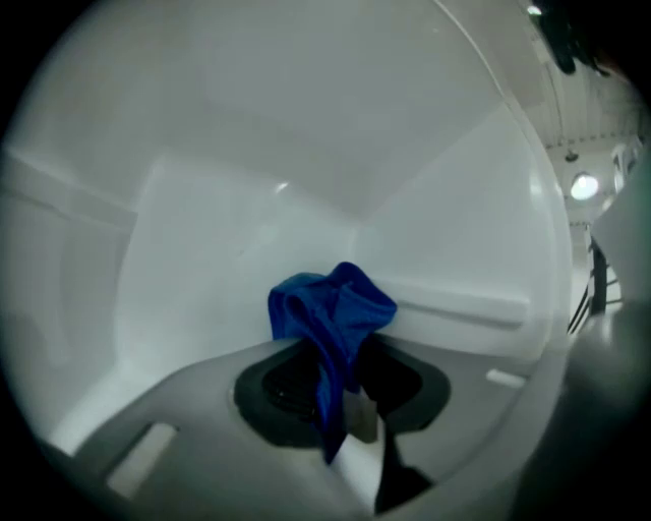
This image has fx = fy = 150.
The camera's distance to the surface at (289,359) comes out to 7.3 cm.
